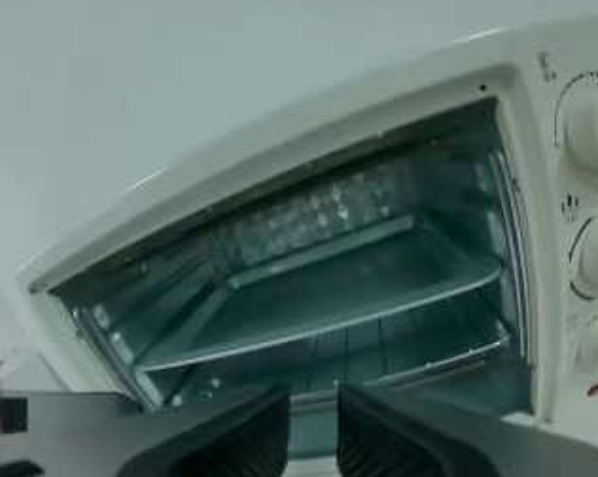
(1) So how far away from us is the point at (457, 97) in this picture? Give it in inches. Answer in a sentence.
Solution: From the viewpoint of this photo, the point at (457, 97) is 4.1 inches away.
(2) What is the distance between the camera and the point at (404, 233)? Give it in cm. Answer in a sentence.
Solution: From where the picture was taken, the point at (404, 233) is about 34.1 centimeters away.
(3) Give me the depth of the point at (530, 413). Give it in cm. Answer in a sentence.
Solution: The camera sees the point at (530, 413) at a depth of 14.8 centimeters.
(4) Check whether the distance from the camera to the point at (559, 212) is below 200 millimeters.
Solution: Yes
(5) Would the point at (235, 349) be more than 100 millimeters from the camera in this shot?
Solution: Yes
